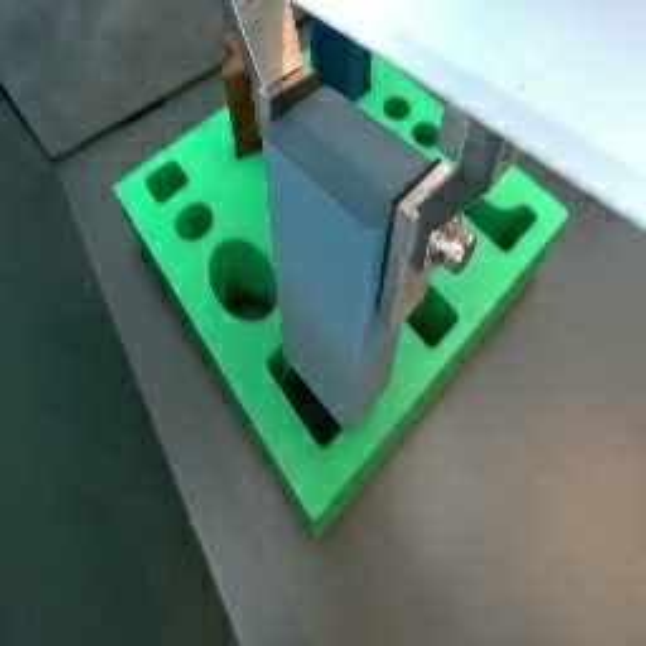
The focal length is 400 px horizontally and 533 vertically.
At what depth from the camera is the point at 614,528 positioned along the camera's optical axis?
0.234m

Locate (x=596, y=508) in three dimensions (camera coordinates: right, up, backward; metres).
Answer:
(0.172, -0.084, -0.239)

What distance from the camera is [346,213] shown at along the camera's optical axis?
0.383 feet

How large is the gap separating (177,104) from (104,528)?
12.90 inches

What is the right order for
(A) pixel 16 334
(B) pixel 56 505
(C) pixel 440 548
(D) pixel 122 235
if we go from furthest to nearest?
(D) pixel 122 235 > (C) pixel 440 548 > (A) pixel 16 334 > (B) pixel 56 505

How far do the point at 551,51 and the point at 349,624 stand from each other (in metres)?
0.223

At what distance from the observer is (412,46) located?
7.7 cm

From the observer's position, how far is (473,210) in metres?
0.285

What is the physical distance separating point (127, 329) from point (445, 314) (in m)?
0.229

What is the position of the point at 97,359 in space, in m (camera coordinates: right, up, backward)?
(-0.141, -0.016, -0.253)

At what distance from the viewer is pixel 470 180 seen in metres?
0.101

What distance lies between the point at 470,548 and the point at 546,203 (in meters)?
0.180

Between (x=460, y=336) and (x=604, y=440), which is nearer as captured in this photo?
(x=460, y=336)

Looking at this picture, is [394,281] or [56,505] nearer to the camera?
[394,281]

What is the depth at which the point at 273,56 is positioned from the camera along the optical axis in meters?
0.133

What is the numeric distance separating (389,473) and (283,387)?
3.14 inches

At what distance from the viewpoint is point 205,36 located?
1.328ft

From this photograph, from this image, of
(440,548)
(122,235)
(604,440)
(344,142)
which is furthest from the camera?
(122,235)

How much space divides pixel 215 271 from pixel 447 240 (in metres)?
0.194

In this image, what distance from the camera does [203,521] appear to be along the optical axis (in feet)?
0.793

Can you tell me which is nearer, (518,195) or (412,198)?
(412,198)

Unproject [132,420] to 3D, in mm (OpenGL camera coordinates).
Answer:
(-116, -45, -250)

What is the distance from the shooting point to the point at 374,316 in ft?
0.473
